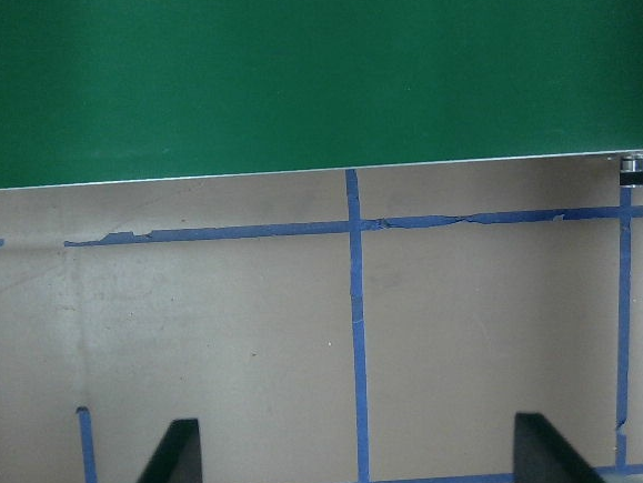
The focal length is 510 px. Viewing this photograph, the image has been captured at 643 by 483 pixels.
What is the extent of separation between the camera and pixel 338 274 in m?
0.447

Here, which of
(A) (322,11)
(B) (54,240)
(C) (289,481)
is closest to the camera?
(A) (322,11)

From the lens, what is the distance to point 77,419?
1.490 feet

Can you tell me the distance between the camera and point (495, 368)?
45.9 centimetres

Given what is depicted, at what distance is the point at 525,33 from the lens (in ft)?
1.180

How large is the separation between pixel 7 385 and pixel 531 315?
0.466 meters

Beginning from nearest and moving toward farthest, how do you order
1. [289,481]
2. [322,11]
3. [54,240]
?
[322,11] → [54,240] → [289,481]

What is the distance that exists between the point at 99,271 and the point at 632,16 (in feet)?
1.504

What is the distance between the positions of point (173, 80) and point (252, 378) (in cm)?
25.6

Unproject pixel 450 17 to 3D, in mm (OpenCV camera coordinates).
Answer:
(90, -157, 357)

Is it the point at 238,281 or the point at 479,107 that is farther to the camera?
the point at 238,281

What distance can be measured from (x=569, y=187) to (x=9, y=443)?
0.541 metres

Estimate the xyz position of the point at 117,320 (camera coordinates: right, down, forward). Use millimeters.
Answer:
(-178, 69, 446)

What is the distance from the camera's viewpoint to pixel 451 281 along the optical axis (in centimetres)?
45.0

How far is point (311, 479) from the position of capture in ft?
1.529

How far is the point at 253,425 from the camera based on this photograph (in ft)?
1.507

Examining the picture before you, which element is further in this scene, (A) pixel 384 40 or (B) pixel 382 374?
(B) pixel 382 374

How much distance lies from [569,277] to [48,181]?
1.405 ft

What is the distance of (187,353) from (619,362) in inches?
15.18

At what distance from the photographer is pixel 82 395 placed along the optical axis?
45.2cm

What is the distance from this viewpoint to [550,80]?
363 millimetres

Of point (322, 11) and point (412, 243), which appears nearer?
point (322, 11)

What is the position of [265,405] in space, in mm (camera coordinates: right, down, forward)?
(-49, 146, 458)
